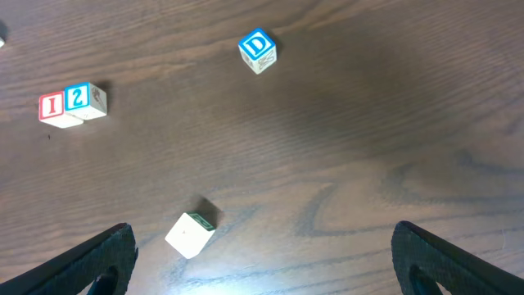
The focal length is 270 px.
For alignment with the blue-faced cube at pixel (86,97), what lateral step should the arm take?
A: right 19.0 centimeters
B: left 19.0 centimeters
B
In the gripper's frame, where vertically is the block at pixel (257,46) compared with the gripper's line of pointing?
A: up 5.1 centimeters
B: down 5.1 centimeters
A
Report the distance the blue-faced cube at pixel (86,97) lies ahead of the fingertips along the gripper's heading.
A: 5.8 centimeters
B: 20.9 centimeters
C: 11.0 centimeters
B
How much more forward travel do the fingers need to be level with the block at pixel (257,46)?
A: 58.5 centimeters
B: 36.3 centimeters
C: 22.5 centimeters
C
